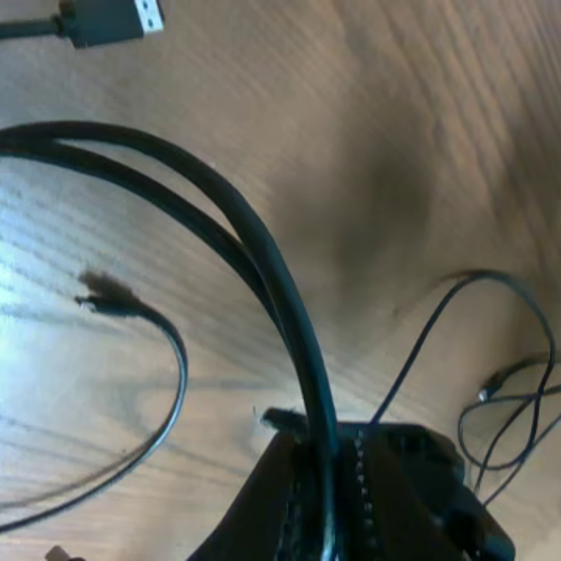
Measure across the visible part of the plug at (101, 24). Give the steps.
True size ≈ 3.6 cm
Edge pixels: (61, 24), (162, 24)
Size in pixels = 162 - 61 = 101 px
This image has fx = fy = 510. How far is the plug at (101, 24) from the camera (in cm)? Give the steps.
Depth = focal length × true size / size in pixels = 510 × 3.6 / 101 = 18.2 cm
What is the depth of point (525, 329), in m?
0.47
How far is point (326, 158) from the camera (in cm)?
26.6
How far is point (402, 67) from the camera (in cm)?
26.0
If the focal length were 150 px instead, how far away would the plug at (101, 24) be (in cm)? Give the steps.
Depth = focal length × true size / size in pixels = 150 × 3.6 / 101 = 5.3 cm
